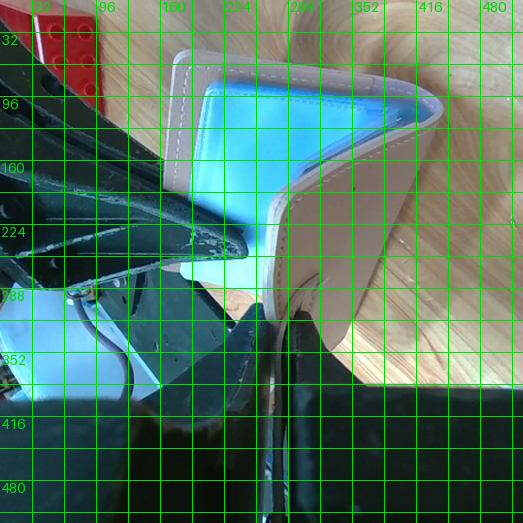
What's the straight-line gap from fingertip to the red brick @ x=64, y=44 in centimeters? 22 centimeters
